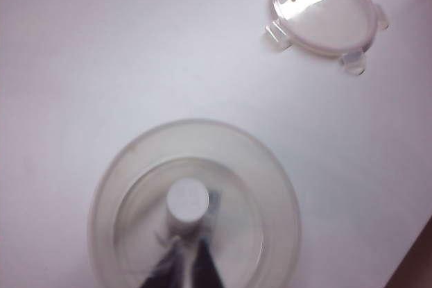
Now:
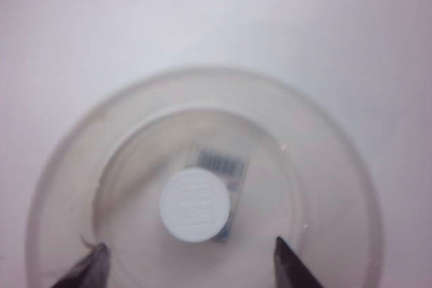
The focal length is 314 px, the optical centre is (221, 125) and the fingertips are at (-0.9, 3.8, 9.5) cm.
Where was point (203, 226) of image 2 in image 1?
[193, 211]
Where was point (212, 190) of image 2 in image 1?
[198, 191]
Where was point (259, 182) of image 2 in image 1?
[230, 208]
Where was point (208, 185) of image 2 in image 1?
[196, 188]
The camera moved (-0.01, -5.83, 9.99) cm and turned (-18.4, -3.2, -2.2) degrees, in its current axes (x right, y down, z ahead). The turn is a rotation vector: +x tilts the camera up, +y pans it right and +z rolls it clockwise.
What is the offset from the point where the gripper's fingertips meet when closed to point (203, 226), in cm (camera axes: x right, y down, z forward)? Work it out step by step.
Same point in image 1: (193, 211)
Lens distortion: small
Corrected for the turn = (193, 211) rotated by (18.4, 3.2, 2.2) degrees = (210, 107)
Disparity in y = 107 − 226 = -119 px
Pixels from centre = 107 − 125 = -18 px
Depth = (focal length × move down − pixels from centre × move ahead) ÷ disparity = (314 × (-5.83) − (-18) × 9.99) ÷ (-119) = (-1830.62 − (-179.82)) ÷ (-119) = -1650.8 ÷ (-119) = 13.9 cm
Right of the camera = (x − centre x) × depth ÷ focal length = (203 − 221) × 13.9 ÷ 314 = -0.8 cm
Down from the camera = (y − centre y) × depth ÷ focal length = (226 − 125) × 13.9 ÷ 314 = 4.5 cm
Offset = (right, down, depth) − fingertips = (-0.8, 4.5, 13.9) − (-0.9, 3.8, 9.5) = (0.1, 0.7, 4.4) cm
Is that point where the fingertips would close? no
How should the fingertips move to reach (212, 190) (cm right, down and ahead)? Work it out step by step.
Same point in image 1: (198, 191)
Lens distortion: small
Corrected for the turn = (198, 191) rotated by (18.4, 3.2, 2.2) degrees = (215, 88)
Disparity in y = 88 − 190 = -102 px
Pixels from centre = 88 − 125 = -37 px
Depth = (focal length × move down − pixels from centre × move ahead) ÷ disparity = (314 × (-5.83) − (-37) × 9.99) ÷ (-102) = (-1830.62 − (-369.63)) ÷ (-102) = -1460.99 ÷ (-102) = 14.3 cm
Right of the camera = (x − centre x) × depth ÷ focal length = (212 − 221) × 14.3 ÷ 314 = -0.4 cm
Down from the camera = (y − centre y) × depth ÷ focal length = (190 − 125) × 14.3 ÷ 314 = 3.0 cm
Offset = (right, down, depth) − fingertips = (-0.4, 3.0, 14.3) − (-0.9, 3.8, 9.5) = (0.5, -0.8, 4.8) cm
Is that point where the fingertips would close? no
